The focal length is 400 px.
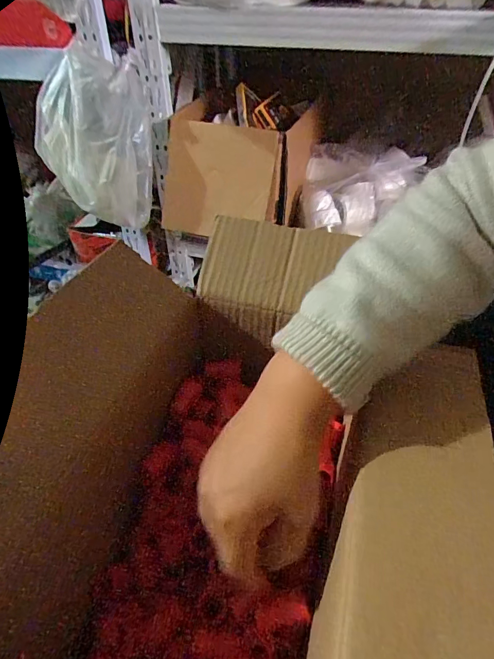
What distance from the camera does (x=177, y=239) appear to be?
3.076 feet

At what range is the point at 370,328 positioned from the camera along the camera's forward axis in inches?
9.66

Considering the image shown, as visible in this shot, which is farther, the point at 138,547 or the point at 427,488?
the point at 138,547

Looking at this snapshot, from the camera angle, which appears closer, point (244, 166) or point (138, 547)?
point (138, 547)

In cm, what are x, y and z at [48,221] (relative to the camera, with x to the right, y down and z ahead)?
(-51.5, -28.0, 102.8)

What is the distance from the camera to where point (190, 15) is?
2.085ft

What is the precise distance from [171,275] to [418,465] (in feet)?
2.759

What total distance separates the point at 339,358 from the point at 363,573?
0.379 feet

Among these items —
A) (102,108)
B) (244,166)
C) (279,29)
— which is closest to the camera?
(279,29)

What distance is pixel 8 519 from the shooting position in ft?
1.074

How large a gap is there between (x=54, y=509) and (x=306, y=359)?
0.266 metres

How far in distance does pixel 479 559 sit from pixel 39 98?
0.896 meters

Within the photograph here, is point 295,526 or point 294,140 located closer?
point 295,526

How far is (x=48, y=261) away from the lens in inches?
42.70

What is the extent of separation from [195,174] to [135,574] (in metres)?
0.682

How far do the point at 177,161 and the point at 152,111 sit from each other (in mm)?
96

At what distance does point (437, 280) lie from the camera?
0.251 metres

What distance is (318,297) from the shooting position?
0.270 meters

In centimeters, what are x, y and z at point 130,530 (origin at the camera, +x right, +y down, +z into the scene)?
(-10.2, 17.7, 34.8)

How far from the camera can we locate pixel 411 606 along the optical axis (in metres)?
0.197

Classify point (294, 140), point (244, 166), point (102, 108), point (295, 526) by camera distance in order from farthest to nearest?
1. point (294, 140)
2. point (244, 166)
3. point (102, 108)
4. point (295, 526)

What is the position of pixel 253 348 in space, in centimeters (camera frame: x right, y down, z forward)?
(0.7, 1.9, 40.7)

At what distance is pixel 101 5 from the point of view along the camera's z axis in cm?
64.3
